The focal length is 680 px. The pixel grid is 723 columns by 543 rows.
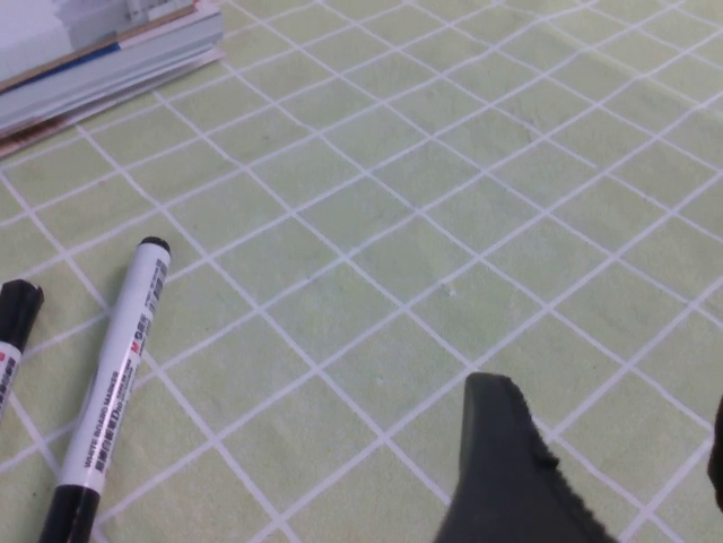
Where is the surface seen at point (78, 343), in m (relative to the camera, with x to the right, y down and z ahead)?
(-0.111, 0.025, 0.277)

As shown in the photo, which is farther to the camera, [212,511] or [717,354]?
[717,354]

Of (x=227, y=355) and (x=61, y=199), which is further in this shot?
(x=61, y=199)

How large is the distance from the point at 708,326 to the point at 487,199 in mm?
113

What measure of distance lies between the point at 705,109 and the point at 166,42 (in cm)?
30.5

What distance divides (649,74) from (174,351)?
32.7cm

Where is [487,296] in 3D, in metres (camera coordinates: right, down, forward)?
(0.058, 0.007, 0.297)

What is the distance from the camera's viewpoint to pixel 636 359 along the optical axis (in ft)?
0.907

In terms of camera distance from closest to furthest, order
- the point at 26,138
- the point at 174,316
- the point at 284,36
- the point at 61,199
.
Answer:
1. the point at 174,316
2. the point at 61,199
3. the point at 26,138
4. the point at 284,36

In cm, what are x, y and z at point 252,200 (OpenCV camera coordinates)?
(-5.0, -3.9, 33.6)

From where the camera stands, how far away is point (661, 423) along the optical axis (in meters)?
0.257

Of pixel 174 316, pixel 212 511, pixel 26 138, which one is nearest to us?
pixel 212 511

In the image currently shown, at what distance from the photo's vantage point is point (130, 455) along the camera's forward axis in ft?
0.803

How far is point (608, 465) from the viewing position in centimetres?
24.6

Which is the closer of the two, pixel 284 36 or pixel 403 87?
pixel 403 87

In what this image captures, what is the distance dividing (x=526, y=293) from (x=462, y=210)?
57 millimetres

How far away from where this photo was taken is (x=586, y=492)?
0.054 meters

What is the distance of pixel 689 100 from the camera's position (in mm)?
400

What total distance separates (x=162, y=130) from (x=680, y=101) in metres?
0.295

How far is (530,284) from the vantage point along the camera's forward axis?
302 millimetres

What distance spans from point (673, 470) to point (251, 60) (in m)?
0.321

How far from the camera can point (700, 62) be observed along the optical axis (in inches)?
16.89

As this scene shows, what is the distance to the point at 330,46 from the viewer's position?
1.426 feet
